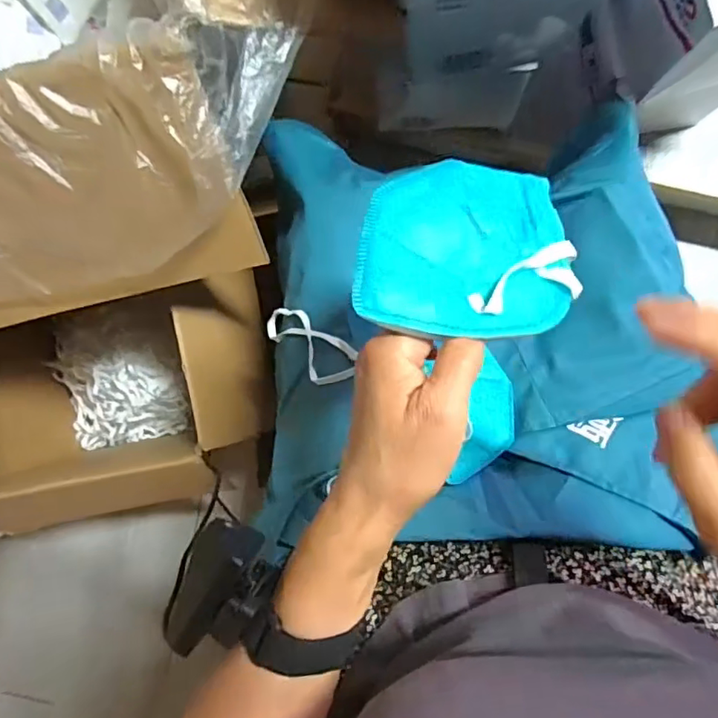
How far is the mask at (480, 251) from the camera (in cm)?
28.4
